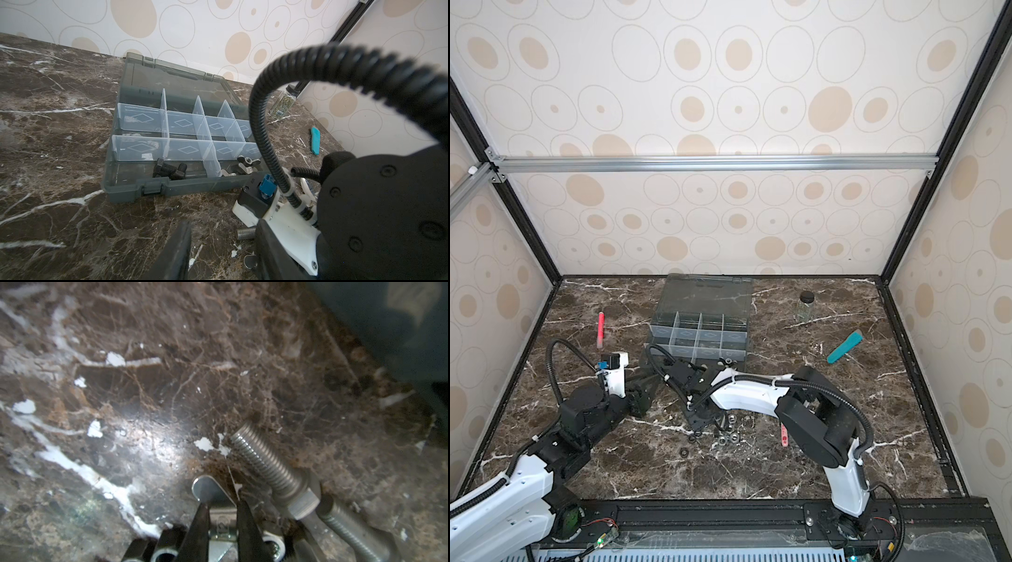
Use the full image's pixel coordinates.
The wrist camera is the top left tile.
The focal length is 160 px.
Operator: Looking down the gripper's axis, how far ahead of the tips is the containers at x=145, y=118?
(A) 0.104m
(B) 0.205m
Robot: B
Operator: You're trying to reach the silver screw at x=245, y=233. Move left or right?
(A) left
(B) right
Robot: B
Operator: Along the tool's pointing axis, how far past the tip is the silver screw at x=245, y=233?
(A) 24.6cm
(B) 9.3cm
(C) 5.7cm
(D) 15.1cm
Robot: B
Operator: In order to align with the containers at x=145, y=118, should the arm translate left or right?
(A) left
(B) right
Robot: A
